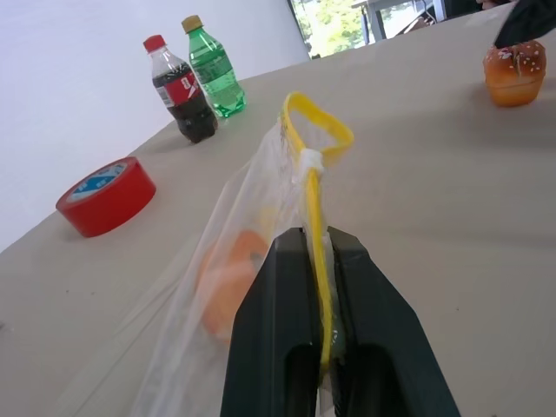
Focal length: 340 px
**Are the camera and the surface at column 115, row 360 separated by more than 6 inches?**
yep

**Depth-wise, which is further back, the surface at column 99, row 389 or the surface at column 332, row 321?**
the surface at column 99, row 389

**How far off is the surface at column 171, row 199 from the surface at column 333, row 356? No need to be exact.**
around 14 inches

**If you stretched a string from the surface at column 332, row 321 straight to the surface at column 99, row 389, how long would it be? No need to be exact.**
around 8 inches

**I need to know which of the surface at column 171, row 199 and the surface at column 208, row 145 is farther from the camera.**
the surface at column 208, row 145

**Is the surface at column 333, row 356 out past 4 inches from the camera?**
nope

